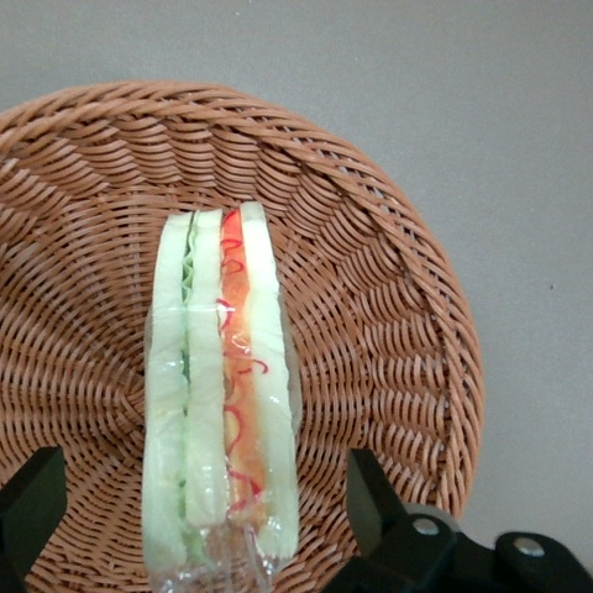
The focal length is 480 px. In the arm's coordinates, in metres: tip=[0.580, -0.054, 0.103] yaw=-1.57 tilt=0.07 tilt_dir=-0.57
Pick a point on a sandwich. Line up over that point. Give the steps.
Sandwich: at (219, 395)
Spot straight below the gripper: (210, 456)
Error right in the picture ≈ 0.003 m
Error up in the picture ≈ 0.022 m
Picture right, in the arm's axes = (cos(yaw), sin(yaw)) = (cos(-1.57), sin(-1.57)) = (0.001, -1.000)
Picture up, in the arm's axes = (-sin(yaw), cos(yaw)) = (1.000, 0.001)
Move = error right × picture right + error up × picture up = 0.003 × (0.001, -1.000) + 0.022 × (1.000, 0.001) = (0.022, -0.003) m
Goal = tip + move = (0.580, -0.054) + (0.022, -0.003) = (0.602, -0.057) m
Distance to move = √(0.022² + (-0.003)²) = 0.022 m
Lined up already (within 0.02 m)? 0.022 ≥ 0.02, so no
